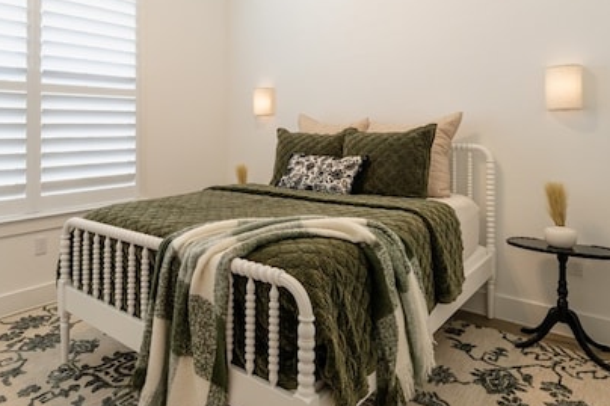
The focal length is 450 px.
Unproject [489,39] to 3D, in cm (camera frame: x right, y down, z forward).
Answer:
(120, -108, 299)

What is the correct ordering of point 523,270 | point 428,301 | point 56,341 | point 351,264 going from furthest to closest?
point 523,270
point 56,341
point 428,301
point 351,264

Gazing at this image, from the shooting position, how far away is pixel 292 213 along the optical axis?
2.30 metres

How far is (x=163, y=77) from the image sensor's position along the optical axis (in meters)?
3.78

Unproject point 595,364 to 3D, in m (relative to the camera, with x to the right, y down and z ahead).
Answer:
(1.48, 0.81, 2.61)

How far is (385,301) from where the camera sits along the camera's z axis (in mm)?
1686

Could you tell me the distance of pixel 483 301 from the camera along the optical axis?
3.21m

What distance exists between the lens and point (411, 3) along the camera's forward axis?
3.26 m

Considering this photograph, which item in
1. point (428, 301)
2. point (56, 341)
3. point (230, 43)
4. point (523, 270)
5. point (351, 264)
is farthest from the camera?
point (230, 43)

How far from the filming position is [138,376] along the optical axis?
5.76 feet

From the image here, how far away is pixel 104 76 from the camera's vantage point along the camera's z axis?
3303 millimetres

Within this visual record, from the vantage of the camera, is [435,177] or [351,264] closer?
[351,264]

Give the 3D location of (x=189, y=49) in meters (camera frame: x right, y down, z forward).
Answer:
(-1.09, -1.44, 3.98)

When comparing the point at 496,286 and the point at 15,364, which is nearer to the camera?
the point at 15,364

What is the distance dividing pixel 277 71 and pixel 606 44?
2.41 m

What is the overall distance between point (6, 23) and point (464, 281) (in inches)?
127

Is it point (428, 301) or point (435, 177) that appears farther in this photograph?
point (435, 177)

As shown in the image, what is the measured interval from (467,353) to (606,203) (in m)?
1.17

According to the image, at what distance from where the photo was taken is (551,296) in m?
3.01

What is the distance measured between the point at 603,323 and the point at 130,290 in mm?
2620

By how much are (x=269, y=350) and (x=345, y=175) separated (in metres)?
1.58

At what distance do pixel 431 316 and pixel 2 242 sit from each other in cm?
268

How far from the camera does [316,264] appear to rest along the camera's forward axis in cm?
150
